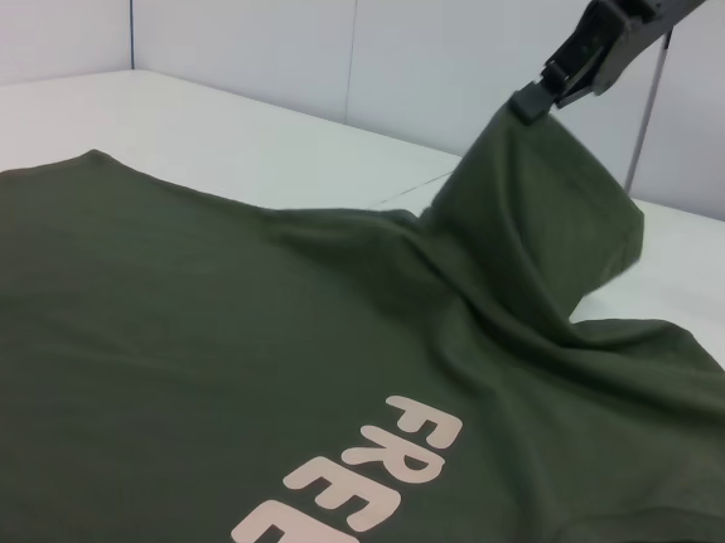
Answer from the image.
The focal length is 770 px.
Nearer to camera: the surface at x=643, y=182, or the surface at x=250, y=29?
A) the surface at x=643, y=182
B) the surface at x=250, y=29
A
Now find how far the surface at x=494, y=349 is from the surface at x=643, y=182.
A) 37.0 inches
B) 17.0 inches
B
What is the distance between the camera and the surface at x=494, y=349?
A) 31.9 inches
B) 51.7 inches
C) 19.6 inches
C
Is the surface at x=44, y=517 out past 6 inches from the camera?
A) Yes
B) No
A
